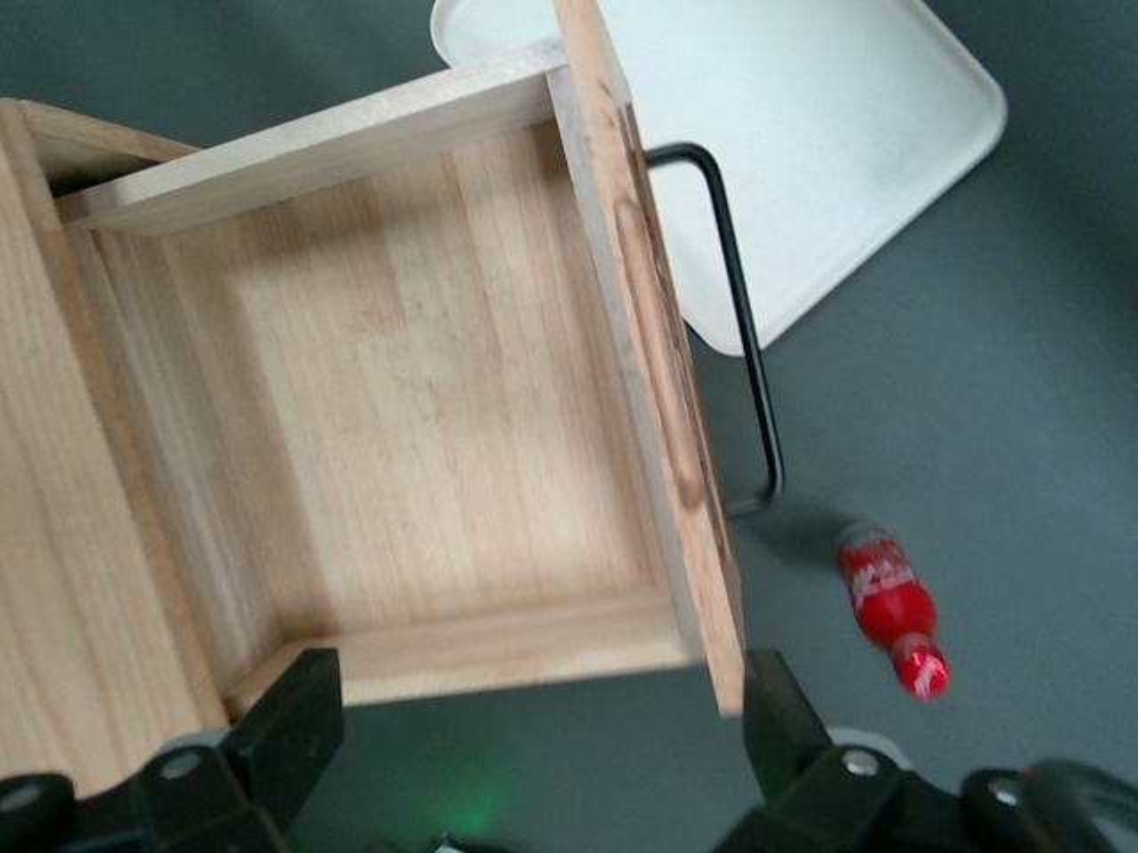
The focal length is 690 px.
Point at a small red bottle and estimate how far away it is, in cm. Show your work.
Location: (889, 603)
Edge pixels: (863, 630), (928, 589)
Span in pixels = √((928 − 863)² + (630 − 589)²) = 77 px
Actual span ≈ 5.2 cm
Distance = focal length × actual span ÷ span in pixels = 690 × 5.2 ÷ 77 = 46.6 cm
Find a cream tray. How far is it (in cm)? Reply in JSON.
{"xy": [801, 160], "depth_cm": 52.0}
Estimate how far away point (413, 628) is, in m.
0.416
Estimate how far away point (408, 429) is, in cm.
40.4
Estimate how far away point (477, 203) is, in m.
0.374
